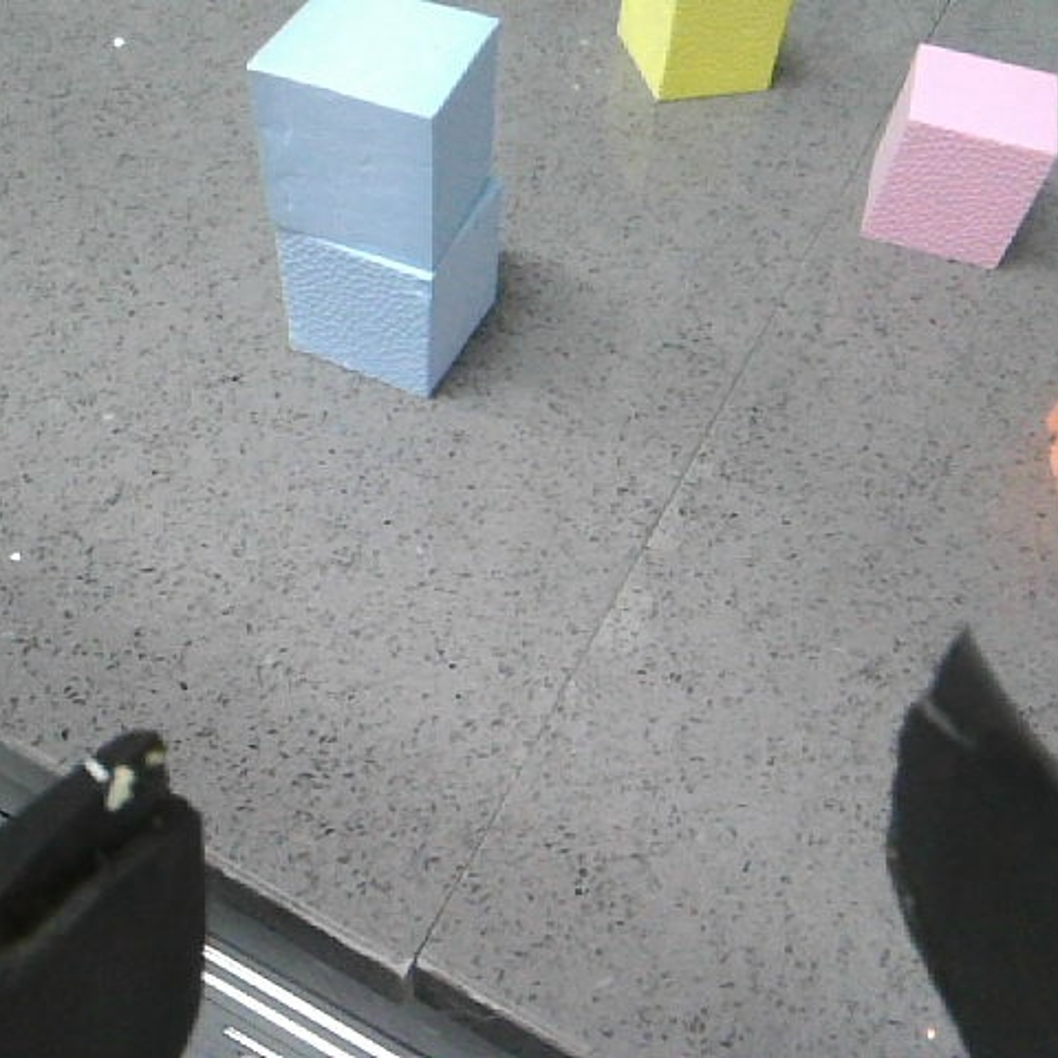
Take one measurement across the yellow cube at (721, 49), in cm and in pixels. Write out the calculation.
Real span ≈ 7.2 cm
Endpoints: (629, 49), (776, 49)
Span in pixels = 776 − 629 = 147 px
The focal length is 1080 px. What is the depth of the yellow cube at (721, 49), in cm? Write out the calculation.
Distance from the camera = focal length × real span / span in pixels = 1080 × 7.2 / 147 = 52.9 cm
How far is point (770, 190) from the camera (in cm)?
49.9
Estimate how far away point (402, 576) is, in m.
0.36
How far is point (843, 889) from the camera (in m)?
0.31
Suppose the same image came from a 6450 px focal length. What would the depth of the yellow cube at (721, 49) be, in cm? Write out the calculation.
Distance from the camera = focal length × real span / span in pixels = 6450 × 7.2 / 147 = 315.9 cm
